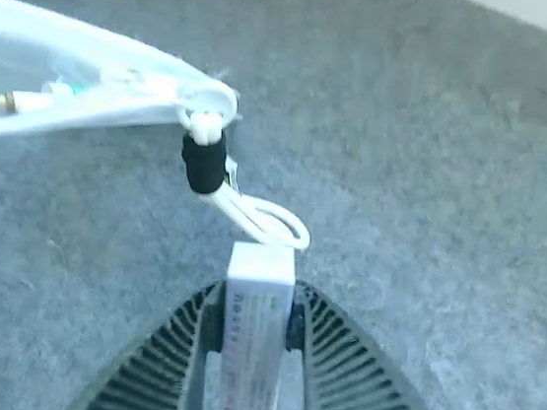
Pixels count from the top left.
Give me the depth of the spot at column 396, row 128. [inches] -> Around 13.4 inches.
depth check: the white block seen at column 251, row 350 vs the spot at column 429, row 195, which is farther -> The spot at column 429, row 195 sits farther back.
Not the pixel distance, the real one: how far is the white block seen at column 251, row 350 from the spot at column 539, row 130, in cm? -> The distance is about 31.3 centimetres.
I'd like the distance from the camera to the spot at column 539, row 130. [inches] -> I'd say 13.2 inches.
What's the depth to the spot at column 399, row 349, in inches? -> It's roughly 10.2 inches from the lens.
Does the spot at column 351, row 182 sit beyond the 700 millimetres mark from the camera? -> no
